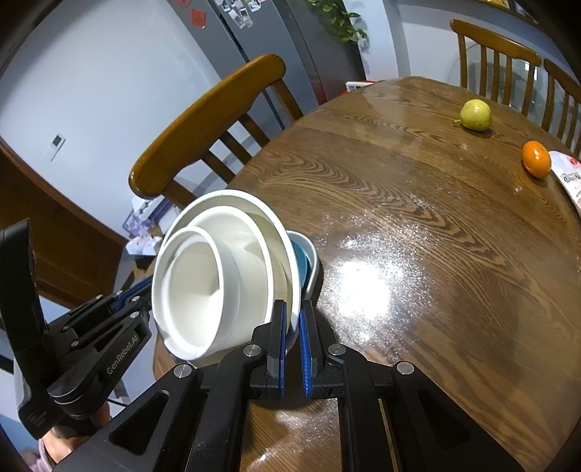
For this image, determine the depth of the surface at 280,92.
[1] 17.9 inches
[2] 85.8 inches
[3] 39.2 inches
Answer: [1] 17.9 inches
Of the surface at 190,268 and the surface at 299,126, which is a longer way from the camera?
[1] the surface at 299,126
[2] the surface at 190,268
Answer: [1] the surface at 299,126
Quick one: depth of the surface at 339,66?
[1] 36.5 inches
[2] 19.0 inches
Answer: [1] 36.5 inches
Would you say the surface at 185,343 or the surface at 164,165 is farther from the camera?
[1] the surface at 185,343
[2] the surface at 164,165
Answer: [2] the surface at 164,165
